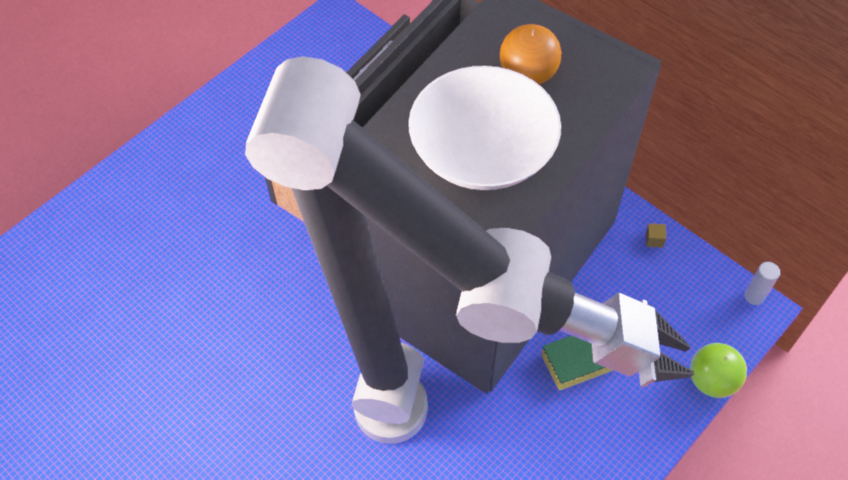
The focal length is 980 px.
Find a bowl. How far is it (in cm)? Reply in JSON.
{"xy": [484, 127], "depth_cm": 129.0}
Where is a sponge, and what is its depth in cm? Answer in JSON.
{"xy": [571, 361], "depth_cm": 152.3}
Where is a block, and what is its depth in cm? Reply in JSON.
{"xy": [656, 235], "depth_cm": 164.6}
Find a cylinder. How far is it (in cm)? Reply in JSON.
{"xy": [762, 283], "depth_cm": 154.9}
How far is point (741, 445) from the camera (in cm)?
223.0
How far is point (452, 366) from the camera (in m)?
1.53
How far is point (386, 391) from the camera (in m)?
1.37
